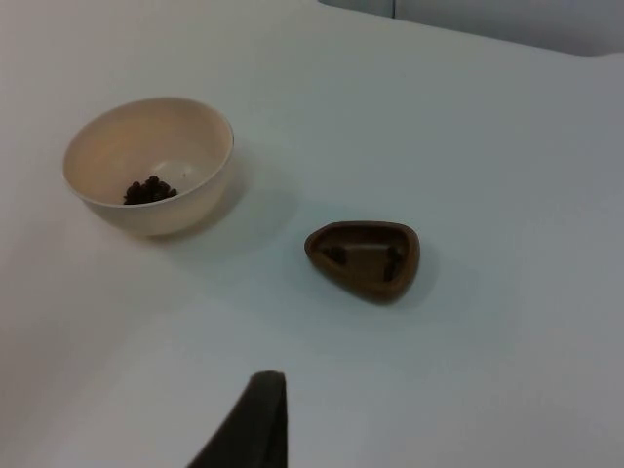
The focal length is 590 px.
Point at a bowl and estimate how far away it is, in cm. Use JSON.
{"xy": [178, 140], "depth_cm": 57.9}
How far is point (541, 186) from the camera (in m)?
0.548
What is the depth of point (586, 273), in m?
0.480
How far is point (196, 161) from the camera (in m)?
0.581
